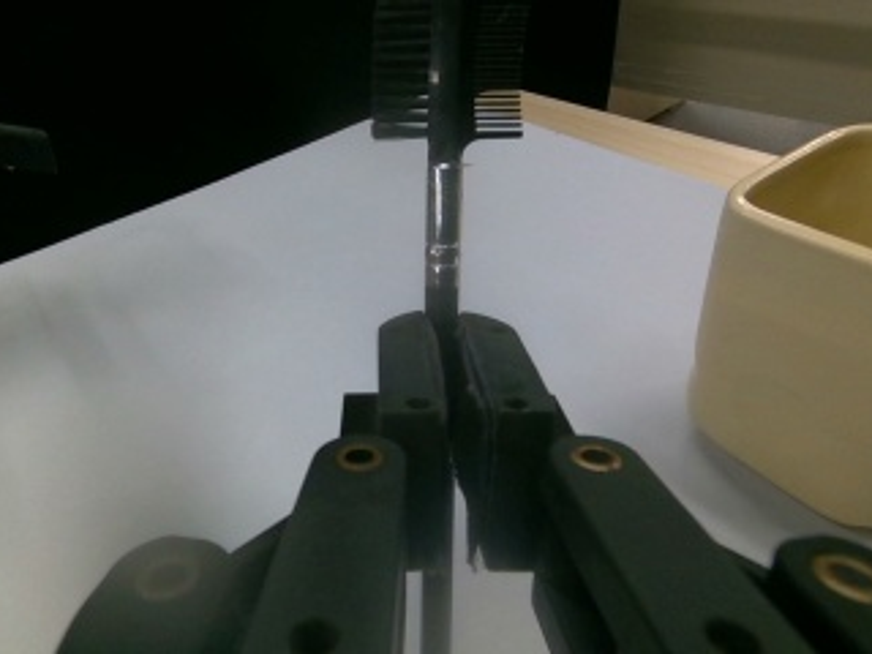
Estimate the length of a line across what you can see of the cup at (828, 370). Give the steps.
Actual size ≈ 13.4 cm
Edges: (828, 134), (828, 516)
Size in the image = 516 − 134 = 382 px
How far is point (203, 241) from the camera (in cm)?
47.0
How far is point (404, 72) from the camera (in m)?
0.097
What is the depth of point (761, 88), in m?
1.347
